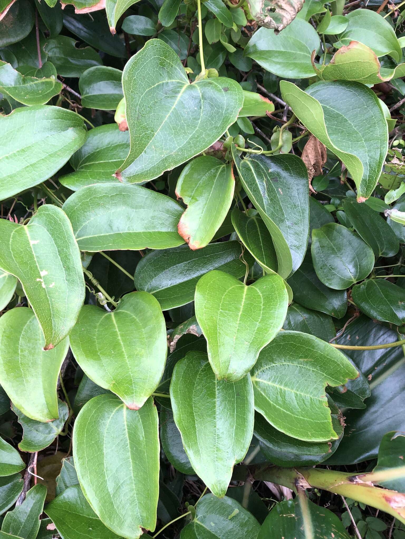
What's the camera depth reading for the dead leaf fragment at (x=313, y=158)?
34.7 centimetres.
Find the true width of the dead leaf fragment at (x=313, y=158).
1.8 centimetres.
